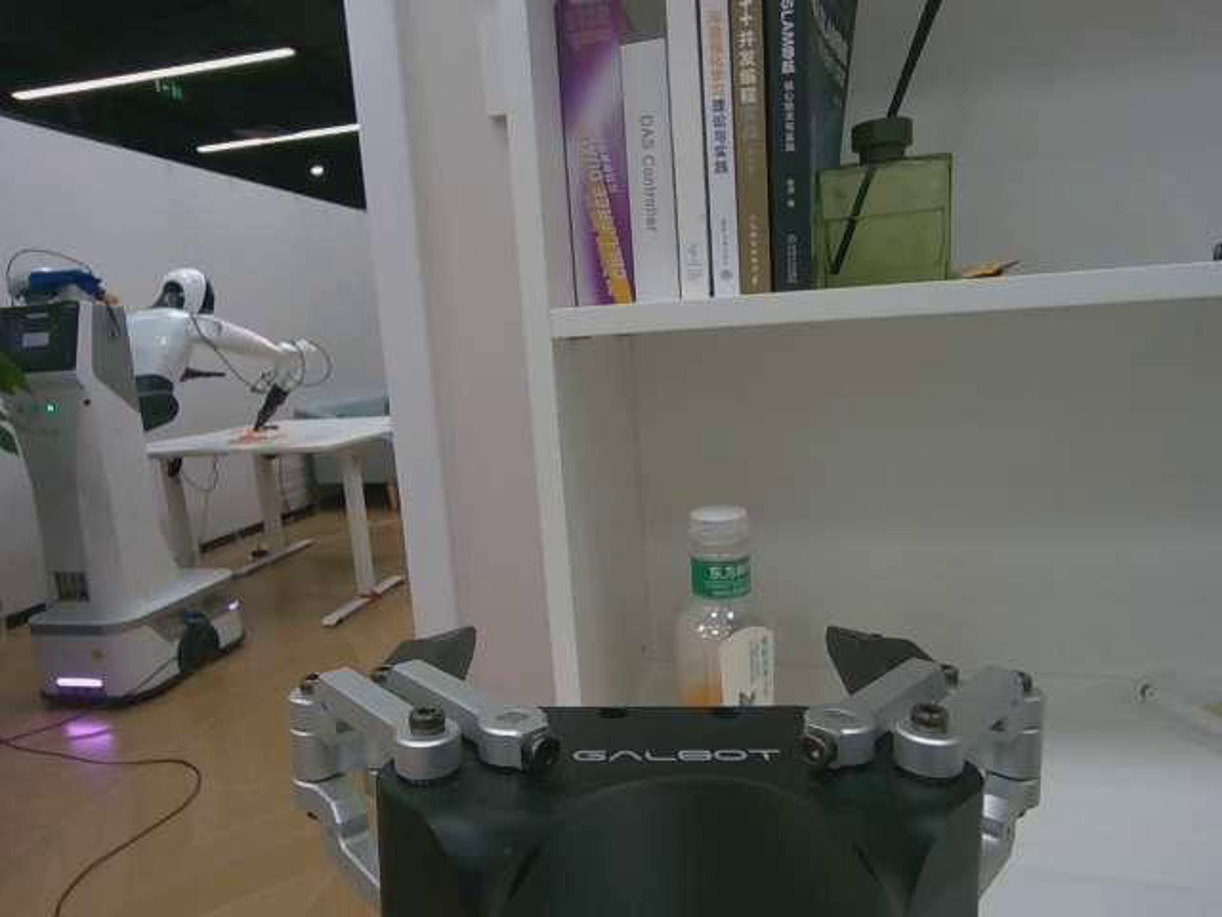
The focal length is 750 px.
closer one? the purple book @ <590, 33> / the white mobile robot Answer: The purple book is nearer the lens.
